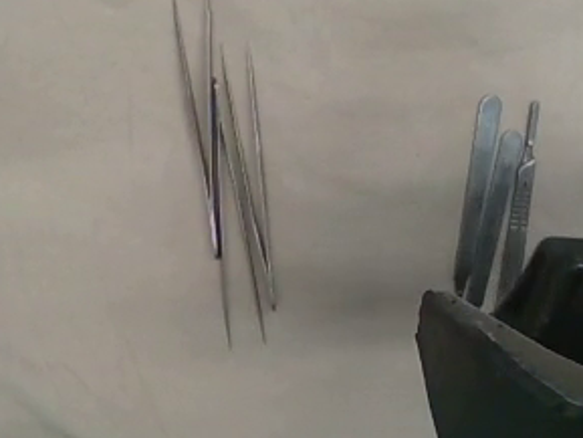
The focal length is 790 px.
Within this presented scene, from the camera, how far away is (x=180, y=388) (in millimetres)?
396

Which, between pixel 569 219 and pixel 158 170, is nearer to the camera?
pixel 158 170

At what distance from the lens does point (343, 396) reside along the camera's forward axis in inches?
16.33

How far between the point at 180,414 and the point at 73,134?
149 millimetres

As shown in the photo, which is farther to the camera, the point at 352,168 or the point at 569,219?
the point at 569,219

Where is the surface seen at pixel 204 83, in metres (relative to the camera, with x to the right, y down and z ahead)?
(-0.042, -0.066, 0.377)

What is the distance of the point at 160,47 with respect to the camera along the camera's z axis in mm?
369

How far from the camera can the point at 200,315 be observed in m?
0.393

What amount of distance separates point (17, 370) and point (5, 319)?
2.5 cm

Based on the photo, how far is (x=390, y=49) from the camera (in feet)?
1.287

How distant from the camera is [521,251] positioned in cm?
42.4

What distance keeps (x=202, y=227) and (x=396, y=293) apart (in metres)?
0.106

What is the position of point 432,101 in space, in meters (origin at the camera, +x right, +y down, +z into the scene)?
(0.071, -0.059, 0.401)

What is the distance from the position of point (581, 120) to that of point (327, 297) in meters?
0.162

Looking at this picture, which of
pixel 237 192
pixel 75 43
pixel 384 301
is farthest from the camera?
pixel 384 301

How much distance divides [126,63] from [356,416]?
0.215 meters

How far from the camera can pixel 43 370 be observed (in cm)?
37.9

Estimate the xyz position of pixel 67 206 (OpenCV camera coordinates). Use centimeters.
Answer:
(-10.8, -0.6, 37.2)

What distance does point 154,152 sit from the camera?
37.6cm

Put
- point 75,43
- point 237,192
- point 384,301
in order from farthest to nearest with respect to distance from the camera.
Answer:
point 384,301, point 237,192, point 75,43

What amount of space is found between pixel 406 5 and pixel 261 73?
0.081 meters

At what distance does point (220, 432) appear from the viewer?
40.3 cm

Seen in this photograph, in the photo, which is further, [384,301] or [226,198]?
[384,301]
